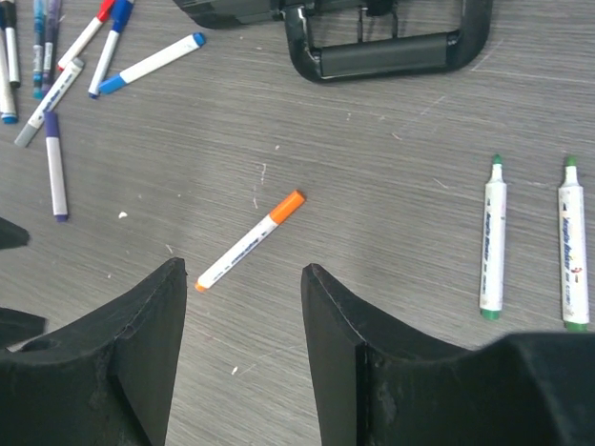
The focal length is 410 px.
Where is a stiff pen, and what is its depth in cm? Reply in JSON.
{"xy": [51, 22], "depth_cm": 45.8}
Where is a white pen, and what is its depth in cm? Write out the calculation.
Pixel: (74, 67)
Endpoints: (18, 145), (80, 59)
Span in pixels = √((80 − 18)² + (145 − 59)²) = 106 px
Real span ≈ 12.1 cm
Distance = focal length × real span / span in pixels = 410 × 12.1 / 106 = 46.8 cm
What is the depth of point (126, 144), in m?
0.41
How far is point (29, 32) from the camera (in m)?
0.48
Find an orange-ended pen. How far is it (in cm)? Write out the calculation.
Pixel: (279, 214)
Endpoints: (198, 289), (302, 193)
Span in pixels = √((302 − 198)² + (289 − 193)²) = 142 px
Real span ≈ 12.3 cm
Distance = focal length × real span / span in pixels = 410 × 12.3 / 142 = 35.5 cm
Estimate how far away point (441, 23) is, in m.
0.30
